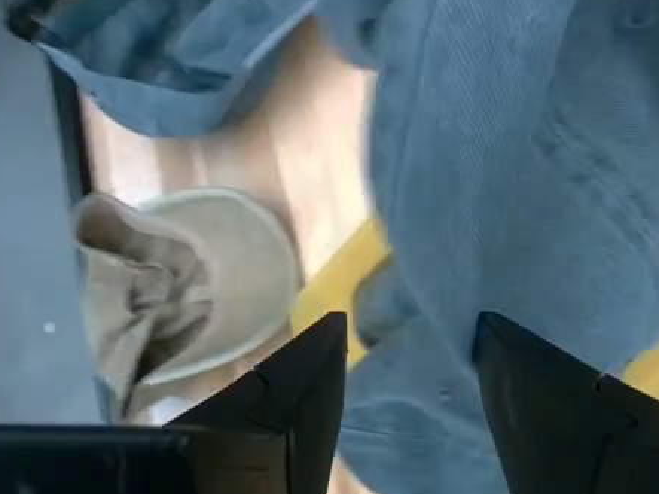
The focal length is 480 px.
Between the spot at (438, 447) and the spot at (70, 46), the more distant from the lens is the spot at (70, 46).
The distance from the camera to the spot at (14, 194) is 2.41 meters.
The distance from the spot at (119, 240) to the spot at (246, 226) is 0.15 meters.
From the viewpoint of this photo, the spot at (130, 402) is 0.43 meters away.
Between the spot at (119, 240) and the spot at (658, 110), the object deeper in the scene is the spot at (119, 240).
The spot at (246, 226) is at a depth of 0.43 meters.
